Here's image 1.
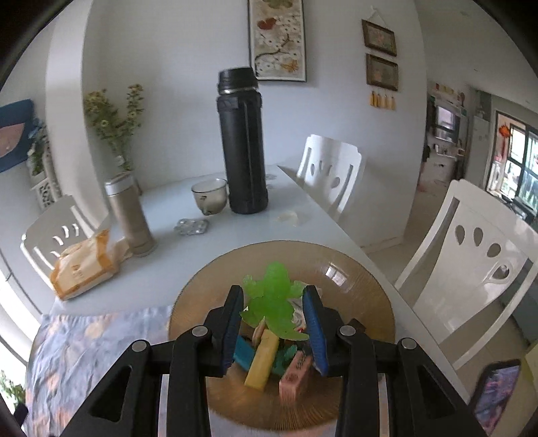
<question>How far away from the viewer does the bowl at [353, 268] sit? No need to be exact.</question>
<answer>28cm</answer>
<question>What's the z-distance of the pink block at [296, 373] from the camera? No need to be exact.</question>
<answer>18cm</answer>
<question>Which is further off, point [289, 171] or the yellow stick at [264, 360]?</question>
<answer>Point [289, 171]</answer>
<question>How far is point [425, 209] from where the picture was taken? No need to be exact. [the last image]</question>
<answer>223cm</answer>
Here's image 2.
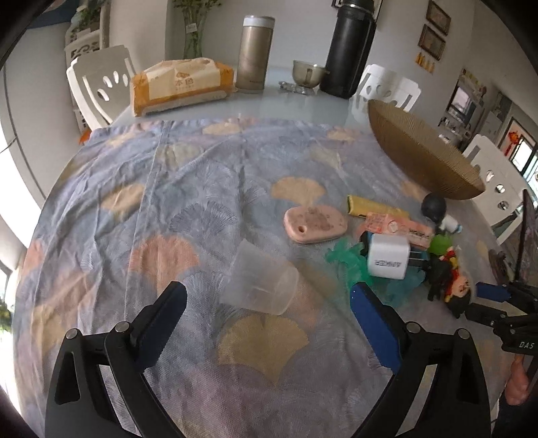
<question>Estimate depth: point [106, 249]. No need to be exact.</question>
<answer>13cm</answer>
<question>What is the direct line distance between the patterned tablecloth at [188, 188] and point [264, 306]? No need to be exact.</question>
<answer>12cm</answer>
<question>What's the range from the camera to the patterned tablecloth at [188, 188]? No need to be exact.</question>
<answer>18cm</answer>
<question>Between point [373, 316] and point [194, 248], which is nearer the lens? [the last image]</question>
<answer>Point [373, 316]</answer>
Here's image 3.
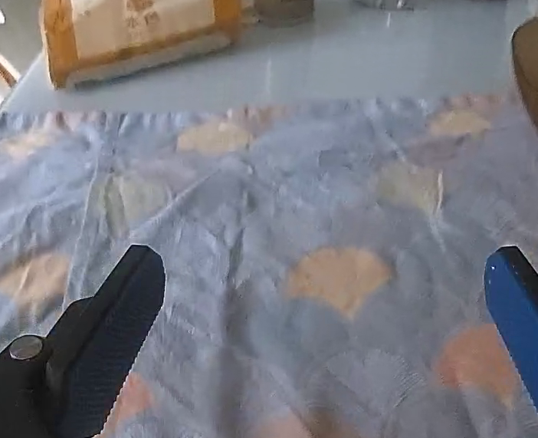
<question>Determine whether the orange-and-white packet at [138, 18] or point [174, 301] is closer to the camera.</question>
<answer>Point [174, 301]</answer>
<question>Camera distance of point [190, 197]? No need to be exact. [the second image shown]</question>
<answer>18cm</answer>
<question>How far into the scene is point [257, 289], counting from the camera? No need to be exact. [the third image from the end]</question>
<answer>13cm</answer>
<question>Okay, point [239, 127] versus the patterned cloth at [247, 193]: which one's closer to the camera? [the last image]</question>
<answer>The patterned cloth at [247, 193]</answer>
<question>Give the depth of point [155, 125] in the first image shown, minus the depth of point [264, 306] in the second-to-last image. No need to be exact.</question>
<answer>57cm</answer>
